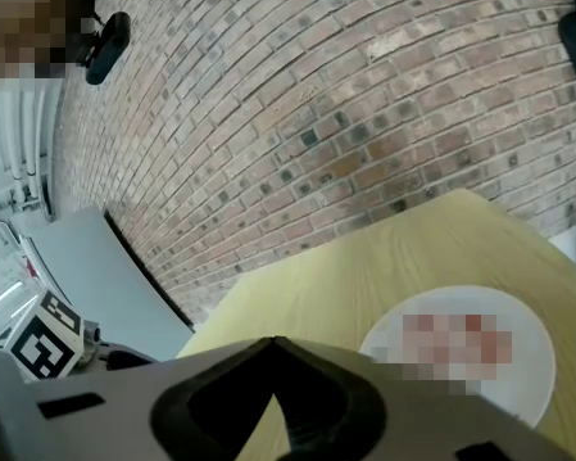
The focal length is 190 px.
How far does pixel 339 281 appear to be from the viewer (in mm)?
295

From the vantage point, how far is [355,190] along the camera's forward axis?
1.848 feet

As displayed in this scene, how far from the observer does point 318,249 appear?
1.469 feet

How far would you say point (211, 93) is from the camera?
545 mm

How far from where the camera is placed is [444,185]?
1.542 ft

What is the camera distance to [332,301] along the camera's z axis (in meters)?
0.263

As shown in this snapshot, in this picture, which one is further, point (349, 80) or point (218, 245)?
point (218, 245)

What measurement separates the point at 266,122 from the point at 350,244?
43.7cm

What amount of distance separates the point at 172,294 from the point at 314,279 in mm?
1290

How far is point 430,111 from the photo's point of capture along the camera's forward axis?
0.404 m

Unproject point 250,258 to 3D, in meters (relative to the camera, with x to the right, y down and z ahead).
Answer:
(-0.159, 0.121, 0.813)

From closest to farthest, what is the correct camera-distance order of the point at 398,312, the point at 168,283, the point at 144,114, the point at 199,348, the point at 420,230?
the point at 398,312
the point at 420,230
the point at 199,348
the point at 144,114
the point at 168,283

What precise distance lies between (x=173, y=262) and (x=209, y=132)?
783 millimetres

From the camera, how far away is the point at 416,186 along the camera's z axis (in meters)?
0.500

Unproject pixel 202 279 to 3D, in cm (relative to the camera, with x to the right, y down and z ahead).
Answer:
(-47.8, 27.1, 99.4)

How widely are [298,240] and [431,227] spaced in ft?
1.536

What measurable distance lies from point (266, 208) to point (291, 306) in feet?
1.434

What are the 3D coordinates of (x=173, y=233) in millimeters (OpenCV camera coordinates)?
(-590, 9, 904)

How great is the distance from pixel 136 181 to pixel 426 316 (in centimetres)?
119.1

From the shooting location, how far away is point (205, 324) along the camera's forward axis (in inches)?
15.96

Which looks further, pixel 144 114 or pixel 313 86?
pixel 144 114

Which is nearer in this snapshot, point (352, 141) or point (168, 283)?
point (352, 141)

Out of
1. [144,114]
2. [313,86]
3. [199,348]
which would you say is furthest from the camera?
[144,114]
